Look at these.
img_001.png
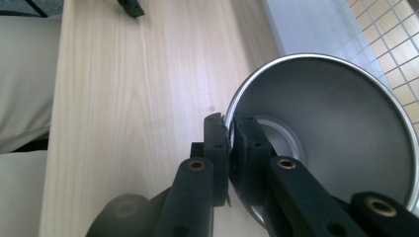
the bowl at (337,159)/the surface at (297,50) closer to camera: The bowl at (337,159)
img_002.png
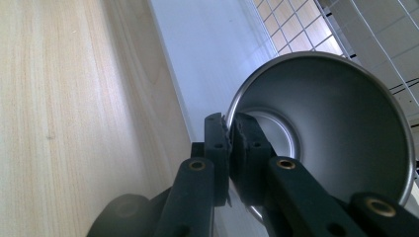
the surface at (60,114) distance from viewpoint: 0.166 metres
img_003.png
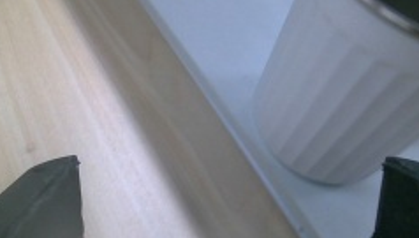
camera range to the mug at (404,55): 0.128 metres
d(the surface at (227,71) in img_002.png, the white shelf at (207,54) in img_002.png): 0.028 metres
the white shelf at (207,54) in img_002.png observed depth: 0.230 metres
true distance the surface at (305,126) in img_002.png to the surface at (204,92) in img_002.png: 0.095 metres
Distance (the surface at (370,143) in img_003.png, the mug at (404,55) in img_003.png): 0.048 metres
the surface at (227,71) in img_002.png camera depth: 0.233 metres
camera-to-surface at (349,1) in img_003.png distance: 0.131 metres
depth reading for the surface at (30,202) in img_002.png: 0.140 metres
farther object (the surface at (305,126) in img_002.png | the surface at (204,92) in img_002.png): The surface at (204,92) in img_002.png
